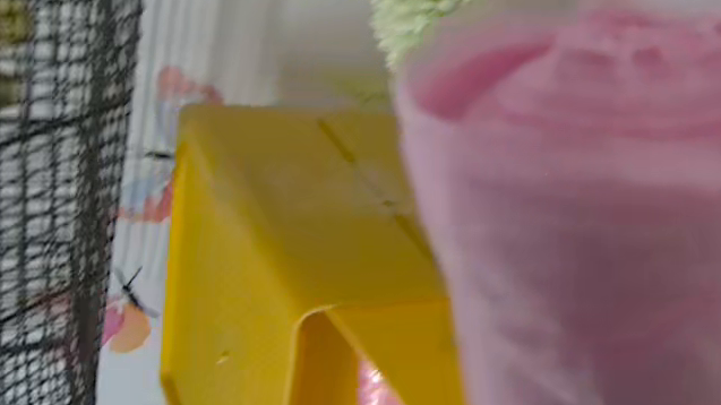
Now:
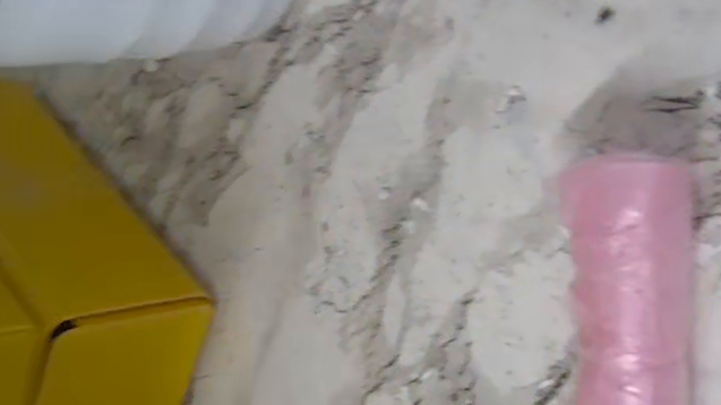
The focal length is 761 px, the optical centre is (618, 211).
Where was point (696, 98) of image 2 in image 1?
out of view
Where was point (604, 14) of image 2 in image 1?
out of view
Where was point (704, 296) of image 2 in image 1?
out of view
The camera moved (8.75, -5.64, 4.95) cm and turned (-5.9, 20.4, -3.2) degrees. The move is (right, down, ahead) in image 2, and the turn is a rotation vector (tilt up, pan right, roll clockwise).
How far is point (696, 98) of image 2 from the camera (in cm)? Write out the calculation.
Same point in image 1: out of view, so can't triangulate
Depth ≈ 25.4 cm
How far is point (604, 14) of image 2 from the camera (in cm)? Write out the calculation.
Same point in image 1: out of view, so can't triangulate
Depth ≈ 26.9 cm
